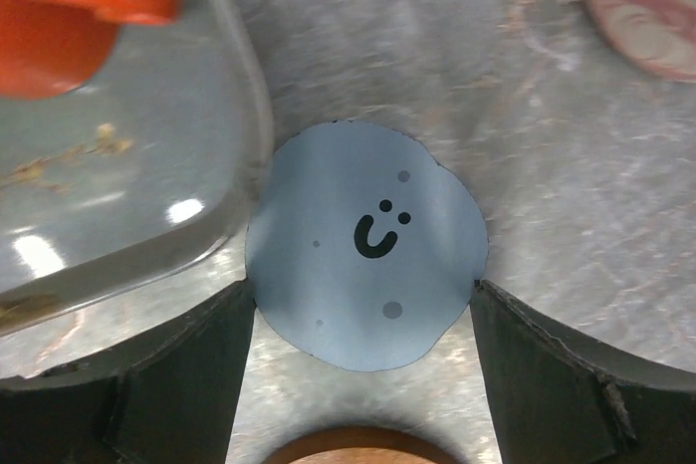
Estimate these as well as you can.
Query: What is the projected distance from the fingertips to the blue coaster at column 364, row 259 along the approach direction? Tell me briefly.
Result: Looks like 0.6 cm.
Query: Is the gripper pointing at the blue coaster tightly enough, meaning within 2 cm? Write 1 for yes and 0 for no.
Result: 1
